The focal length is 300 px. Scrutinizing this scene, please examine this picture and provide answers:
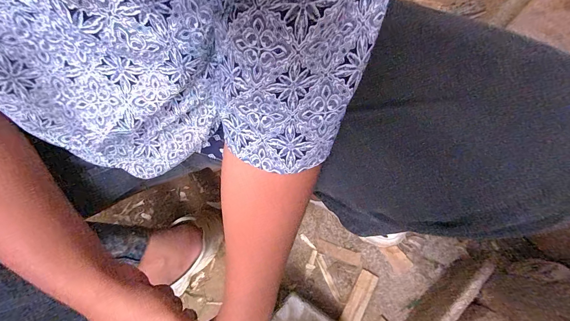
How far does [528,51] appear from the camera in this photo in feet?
0.690

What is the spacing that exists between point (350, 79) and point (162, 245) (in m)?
0.411

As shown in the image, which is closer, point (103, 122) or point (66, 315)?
point (103, 122)

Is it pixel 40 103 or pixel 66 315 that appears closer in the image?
pixel 40 103

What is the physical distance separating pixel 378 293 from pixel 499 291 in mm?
195

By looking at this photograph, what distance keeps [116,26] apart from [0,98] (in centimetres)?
11.4

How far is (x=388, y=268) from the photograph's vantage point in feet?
1.888

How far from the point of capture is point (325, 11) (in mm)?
156

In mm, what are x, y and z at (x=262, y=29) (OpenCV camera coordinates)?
(-12, -73, 164)

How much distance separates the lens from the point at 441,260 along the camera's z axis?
1.886 feet

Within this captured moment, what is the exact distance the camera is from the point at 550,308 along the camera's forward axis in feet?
1.259

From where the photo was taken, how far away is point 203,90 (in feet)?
0.853

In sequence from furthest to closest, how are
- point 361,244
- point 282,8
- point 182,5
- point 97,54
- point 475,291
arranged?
1. point 361,244
2. point 475,291
3. point 97,54
4. point 182,5
5. point 282,8

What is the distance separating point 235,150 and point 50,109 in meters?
0.156

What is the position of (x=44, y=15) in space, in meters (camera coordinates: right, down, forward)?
(-0.150, -0.090, 0.185)

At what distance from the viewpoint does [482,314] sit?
1.508ft

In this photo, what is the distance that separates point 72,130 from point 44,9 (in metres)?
0.118

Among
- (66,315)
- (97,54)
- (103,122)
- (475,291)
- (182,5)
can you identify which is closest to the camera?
(182,5)

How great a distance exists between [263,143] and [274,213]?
0.064 m

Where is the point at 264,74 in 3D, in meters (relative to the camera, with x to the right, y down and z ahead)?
(-0.012, -0.052, 0.181)

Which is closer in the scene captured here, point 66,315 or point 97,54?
point 97,54

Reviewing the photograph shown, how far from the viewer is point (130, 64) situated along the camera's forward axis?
0.227 meters

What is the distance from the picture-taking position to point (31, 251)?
0.817 feet
